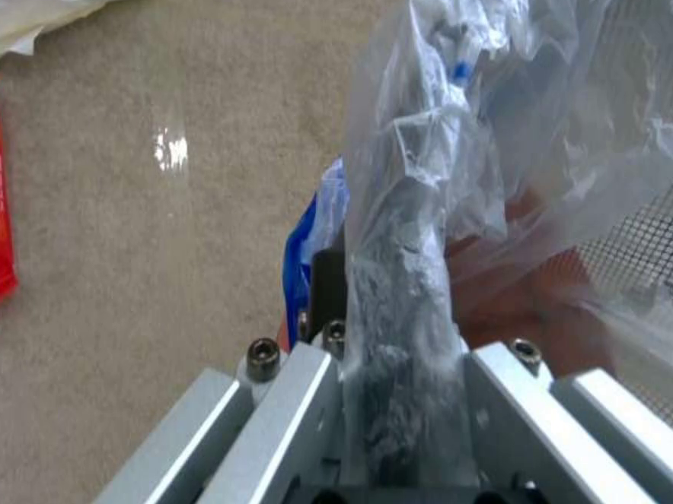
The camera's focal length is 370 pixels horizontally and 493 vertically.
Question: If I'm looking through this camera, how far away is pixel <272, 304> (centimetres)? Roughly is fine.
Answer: 48

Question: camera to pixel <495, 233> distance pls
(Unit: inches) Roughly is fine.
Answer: 6

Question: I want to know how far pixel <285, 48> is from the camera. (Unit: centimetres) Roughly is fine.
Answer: 64

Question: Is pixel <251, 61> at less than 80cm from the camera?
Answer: Yes.

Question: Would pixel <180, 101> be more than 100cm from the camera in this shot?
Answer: No.

